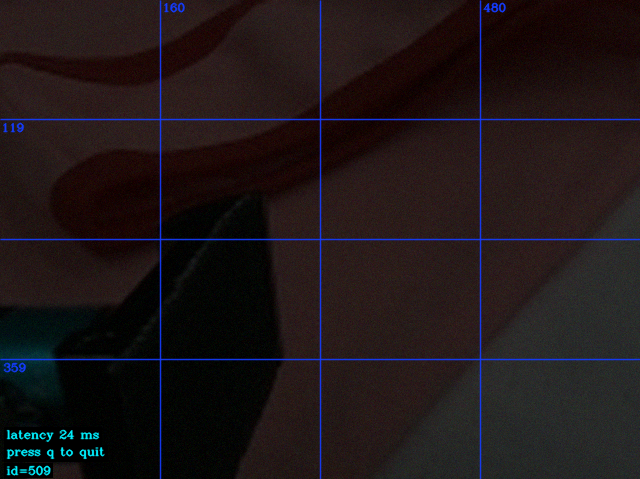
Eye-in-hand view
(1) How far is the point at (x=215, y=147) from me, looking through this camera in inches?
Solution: 7.2
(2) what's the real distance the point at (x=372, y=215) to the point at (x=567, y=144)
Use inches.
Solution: 1.9
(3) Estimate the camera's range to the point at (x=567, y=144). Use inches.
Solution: 7.1
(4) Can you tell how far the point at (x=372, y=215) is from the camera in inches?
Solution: 6.8
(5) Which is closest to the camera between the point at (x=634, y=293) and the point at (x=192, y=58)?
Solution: point at (x=634, y=293)
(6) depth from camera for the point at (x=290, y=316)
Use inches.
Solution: 6.1
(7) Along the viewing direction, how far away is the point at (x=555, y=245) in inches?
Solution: 6.2
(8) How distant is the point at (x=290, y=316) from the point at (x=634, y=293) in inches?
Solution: 2.6
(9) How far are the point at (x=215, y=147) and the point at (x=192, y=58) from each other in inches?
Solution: 2.1
